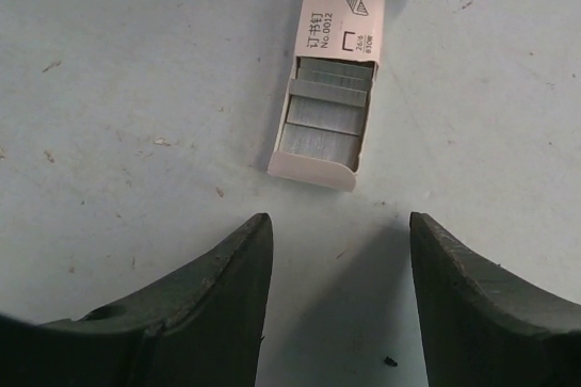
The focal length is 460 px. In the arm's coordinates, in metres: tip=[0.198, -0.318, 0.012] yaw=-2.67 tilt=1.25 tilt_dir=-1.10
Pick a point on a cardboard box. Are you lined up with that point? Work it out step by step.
Cardboard box: at (316, 157)
Where the gripper would land if lowered vertically: (340, 227)
Gap right in the image ≈ -0.009 m
Gap up in the image ≈ 0.025 m
Image right, in the arm's axes = (cos(yaw), sin(yaw)) = (cos(-2.67), sin(-2.67)) = (-0.891, -0.454)
Image up, in the arm's axes = (-sin(yaw), cos(yaw)) = (0.454, -0.891)
Move = gap right × image right + gap up × image up = -0.009 × (-0.891, -0.454) + 0.025 × (0.454, -0.891) = (0.019, -0.018) m
New position = tip + move = (0.198, -0.318) + (0.019, -0.018) = (0.217, -0.336) m
Length of the move = √(0.019² + (-0.018)²) = 0.026 m
Lined up (within 0.02 m)? 0.026 ≥ 0.02, so no
